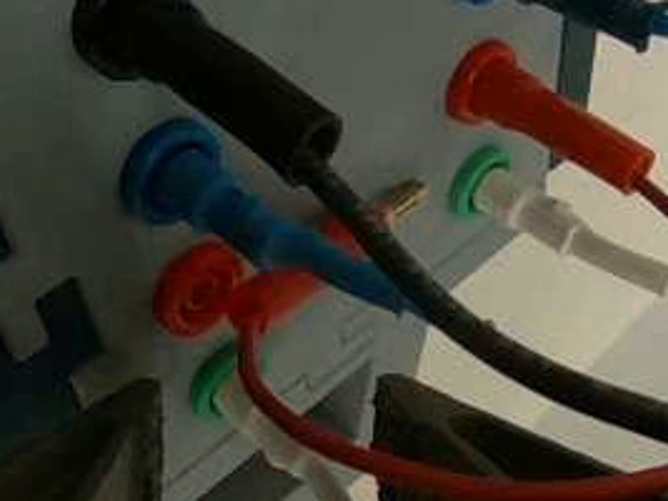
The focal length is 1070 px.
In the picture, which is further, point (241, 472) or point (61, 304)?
point (241, 472)

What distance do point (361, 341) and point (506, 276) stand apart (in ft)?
0.85

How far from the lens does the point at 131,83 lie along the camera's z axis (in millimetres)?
118

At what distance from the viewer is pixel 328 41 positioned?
0.14 meters

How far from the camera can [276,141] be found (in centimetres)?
9.5

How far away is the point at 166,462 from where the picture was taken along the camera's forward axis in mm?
164

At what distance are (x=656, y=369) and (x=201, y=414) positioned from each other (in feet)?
1.46

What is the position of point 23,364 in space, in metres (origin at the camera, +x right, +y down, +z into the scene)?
(-0.039, 0.014, 0.129)

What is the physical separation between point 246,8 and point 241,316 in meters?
0.04

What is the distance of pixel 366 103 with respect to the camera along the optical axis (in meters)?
0.15

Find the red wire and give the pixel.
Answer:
(551, 484)

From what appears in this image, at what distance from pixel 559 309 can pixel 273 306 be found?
36.6cm

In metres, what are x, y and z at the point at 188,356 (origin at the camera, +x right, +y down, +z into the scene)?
(-0.021, 0.015, 0.153)

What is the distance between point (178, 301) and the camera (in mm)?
141

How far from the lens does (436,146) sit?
0.17m

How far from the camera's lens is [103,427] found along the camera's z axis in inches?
4.61
